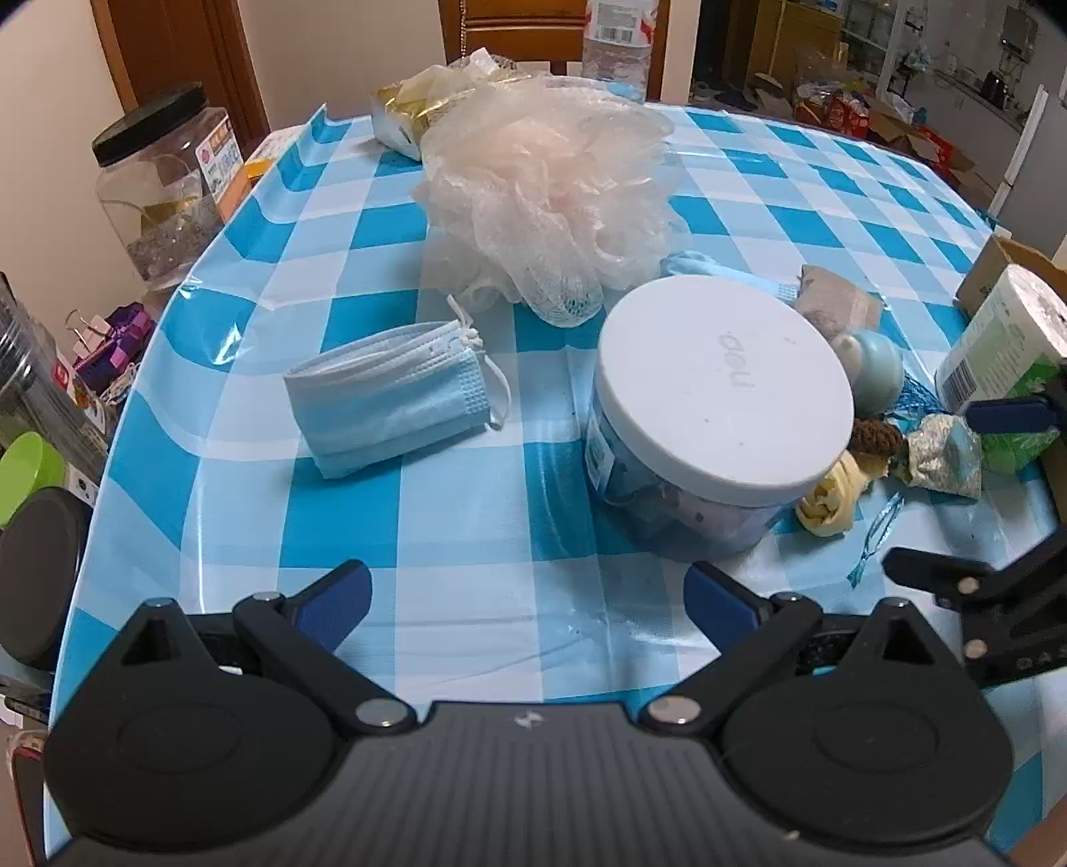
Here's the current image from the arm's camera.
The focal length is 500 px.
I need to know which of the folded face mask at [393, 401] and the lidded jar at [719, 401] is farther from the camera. the folded face mask
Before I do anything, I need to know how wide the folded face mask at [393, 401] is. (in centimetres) Looks like 5.5cm.
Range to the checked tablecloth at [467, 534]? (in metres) I'd say 0.205m.
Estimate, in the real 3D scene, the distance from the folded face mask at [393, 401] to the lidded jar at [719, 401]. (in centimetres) They're about 12.7cm apart.
